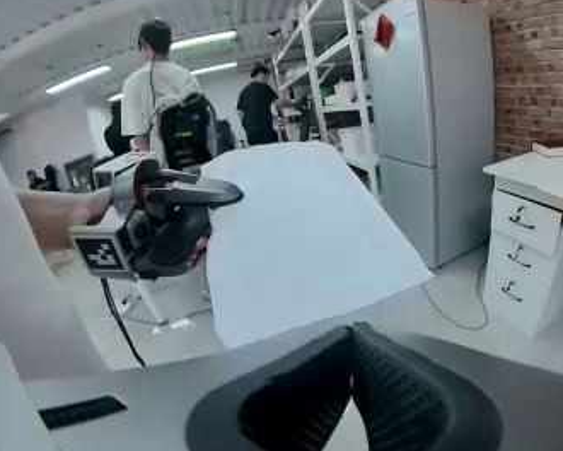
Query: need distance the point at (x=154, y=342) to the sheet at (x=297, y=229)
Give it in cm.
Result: roughly 187 centimetres
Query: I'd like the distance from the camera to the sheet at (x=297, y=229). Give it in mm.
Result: roughly 277 millimetres
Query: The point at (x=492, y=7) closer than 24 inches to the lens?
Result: nope
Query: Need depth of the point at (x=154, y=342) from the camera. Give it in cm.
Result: roughly 172 centimetres
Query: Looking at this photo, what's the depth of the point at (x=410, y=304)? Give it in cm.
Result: roughly 131 centimetres
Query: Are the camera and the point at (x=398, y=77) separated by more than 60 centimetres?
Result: yep
